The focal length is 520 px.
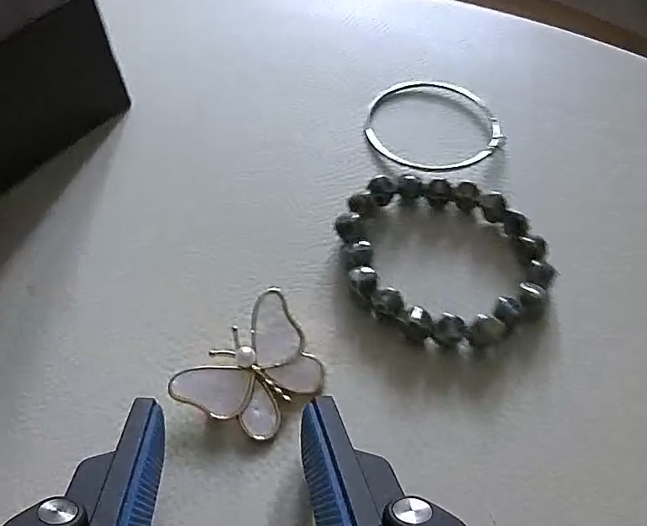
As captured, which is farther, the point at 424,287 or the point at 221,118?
the point at 221,118

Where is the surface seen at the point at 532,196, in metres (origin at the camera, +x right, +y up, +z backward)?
(0.073, 0.023, -0.169)

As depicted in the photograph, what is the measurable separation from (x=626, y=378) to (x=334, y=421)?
91 mm

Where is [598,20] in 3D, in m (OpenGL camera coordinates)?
(0.699, 0.583, -1.047)

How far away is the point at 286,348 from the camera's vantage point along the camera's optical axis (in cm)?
13.8

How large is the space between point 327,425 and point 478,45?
18.7cm

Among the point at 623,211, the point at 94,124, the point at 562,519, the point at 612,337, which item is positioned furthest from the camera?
the point at 94,124

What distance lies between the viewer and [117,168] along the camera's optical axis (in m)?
0.180

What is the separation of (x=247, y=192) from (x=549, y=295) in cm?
10.3

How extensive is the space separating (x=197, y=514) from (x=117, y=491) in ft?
0.134

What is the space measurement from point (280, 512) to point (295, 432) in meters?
0.021

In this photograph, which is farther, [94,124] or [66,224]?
[94,124]

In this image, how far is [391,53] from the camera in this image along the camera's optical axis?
214mm

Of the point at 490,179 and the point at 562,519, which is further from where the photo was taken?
the point at 490,179

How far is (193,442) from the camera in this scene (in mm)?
126

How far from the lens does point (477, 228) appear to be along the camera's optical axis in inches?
6.42

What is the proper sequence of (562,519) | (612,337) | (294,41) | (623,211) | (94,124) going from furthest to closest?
(294,41)
(94,124)
(623,211)
(612,337)
(562,519)

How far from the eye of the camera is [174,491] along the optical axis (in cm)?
11.8

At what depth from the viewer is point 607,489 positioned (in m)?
0.115

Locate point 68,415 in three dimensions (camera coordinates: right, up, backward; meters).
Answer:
(-0.070, -0.043, -0.128)

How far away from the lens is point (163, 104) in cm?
19.9

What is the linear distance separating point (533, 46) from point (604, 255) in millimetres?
117

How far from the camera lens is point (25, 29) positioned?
0.142 meters
